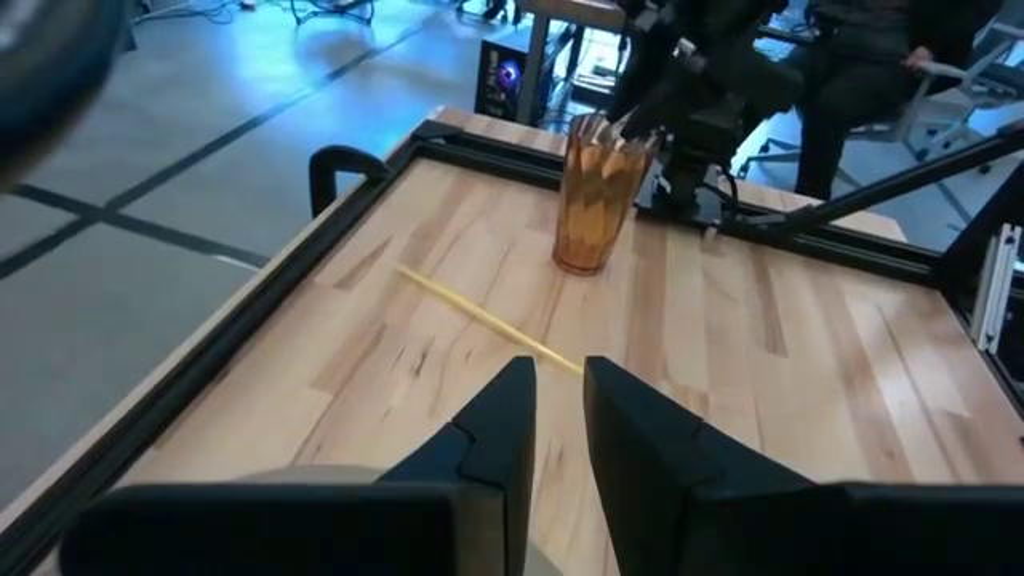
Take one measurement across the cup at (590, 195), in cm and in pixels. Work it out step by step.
Physical span ≈ 7.3 cm
Opposite edges: (561, 184), (628, 211)
Span in pixels = sqrt((628 - 561)^2 + (211 - 184)^2) = 72 px
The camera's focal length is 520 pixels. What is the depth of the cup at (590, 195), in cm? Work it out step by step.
Depth = focal length * physical span / span in pixels = 520 * 7.3 / 72 = 52.7 cm
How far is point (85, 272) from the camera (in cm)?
159.9
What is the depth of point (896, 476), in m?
0.437
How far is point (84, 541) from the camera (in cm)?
3.6
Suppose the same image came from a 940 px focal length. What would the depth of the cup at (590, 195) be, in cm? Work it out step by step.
Depth = focal length * physical span / span in pixels = 940 * 7.3 / 72 = 95.3 cm
